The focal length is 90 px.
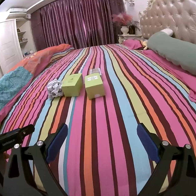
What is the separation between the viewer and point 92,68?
1.676 ft

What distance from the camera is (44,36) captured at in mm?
2050

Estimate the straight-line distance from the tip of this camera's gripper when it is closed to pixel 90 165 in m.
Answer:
0.10

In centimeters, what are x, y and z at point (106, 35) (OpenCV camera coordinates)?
(20.0, -175.1, 217.1)

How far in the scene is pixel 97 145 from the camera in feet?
0.59

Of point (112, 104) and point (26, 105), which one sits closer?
point (112, 104)

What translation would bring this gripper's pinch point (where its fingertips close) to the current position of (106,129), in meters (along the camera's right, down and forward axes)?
(0.011, 0.037, 0.079)

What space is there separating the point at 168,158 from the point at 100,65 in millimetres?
551

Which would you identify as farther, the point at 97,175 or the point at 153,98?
the point at 153,98

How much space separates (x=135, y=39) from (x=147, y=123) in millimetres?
1130

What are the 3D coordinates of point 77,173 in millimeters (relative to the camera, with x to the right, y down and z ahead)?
(-44, 149, 136)

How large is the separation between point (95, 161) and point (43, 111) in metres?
0.25

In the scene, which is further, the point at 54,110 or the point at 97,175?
the point at 54,110

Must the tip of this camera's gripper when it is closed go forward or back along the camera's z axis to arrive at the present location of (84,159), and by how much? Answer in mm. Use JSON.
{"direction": "forward", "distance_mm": 30}

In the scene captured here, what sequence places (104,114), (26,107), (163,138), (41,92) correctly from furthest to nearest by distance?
(41,92)
(26,107)
(104,114)
(163,138)

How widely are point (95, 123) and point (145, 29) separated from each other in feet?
5.25

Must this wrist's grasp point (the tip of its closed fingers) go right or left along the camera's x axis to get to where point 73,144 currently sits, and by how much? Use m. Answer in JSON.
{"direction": "left", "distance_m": 0.066}

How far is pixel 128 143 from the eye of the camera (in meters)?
0.17

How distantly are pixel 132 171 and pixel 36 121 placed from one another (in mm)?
310

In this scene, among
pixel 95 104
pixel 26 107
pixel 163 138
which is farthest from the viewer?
pixel 26 107

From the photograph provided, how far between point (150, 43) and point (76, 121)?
831mm

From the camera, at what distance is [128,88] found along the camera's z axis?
0.31 meters

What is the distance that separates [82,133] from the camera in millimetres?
210

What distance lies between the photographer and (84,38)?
221.1cm

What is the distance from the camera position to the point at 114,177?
12.1 centimetres

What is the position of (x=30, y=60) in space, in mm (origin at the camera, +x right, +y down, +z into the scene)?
(-596, -322, 596)

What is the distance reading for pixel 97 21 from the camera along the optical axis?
1911 mm
